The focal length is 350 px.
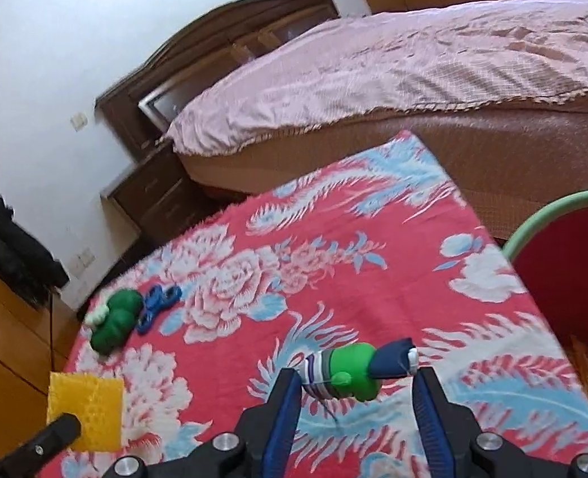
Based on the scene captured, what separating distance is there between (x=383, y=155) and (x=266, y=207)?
152mm

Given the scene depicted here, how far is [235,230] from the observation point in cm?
42.2

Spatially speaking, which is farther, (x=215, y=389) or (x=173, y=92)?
(x=173, y=92)

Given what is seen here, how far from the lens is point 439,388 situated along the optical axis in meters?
0.091

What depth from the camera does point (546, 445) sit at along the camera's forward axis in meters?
0.108

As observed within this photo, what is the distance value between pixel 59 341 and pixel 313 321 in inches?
59.38

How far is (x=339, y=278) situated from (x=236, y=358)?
4.10 inches

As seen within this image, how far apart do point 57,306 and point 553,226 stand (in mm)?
2085

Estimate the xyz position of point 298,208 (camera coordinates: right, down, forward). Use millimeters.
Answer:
(5, -33, 385)

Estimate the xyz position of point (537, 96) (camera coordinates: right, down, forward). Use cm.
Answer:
(42.6, -28.6, 48.4)

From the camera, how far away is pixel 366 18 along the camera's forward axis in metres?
2.147

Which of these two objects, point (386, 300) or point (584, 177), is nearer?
point (386, 300)

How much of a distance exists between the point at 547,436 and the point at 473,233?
158 mm

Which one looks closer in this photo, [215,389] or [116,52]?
[215,389]

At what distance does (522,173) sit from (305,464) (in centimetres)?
63.6

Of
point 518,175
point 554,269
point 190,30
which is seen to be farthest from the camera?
point 190,30

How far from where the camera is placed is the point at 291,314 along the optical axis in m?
0.266

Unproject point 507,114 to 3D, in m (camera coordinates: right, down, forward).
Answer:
(0.388, -0.254, 0.538)

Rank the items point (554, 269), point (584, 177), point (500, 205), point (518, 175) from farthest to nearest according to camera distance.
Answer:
1. point (500, 205)
2. point (518, 175)
3. point (584, 177)
4. point (554, 269)

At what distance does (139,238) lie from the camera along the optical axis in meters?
2.060

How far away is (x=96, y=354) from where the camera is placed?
395 millimetres

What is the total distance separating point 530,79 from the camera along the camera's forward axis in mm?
498

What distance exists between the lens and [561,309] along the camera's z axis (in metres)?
0.284
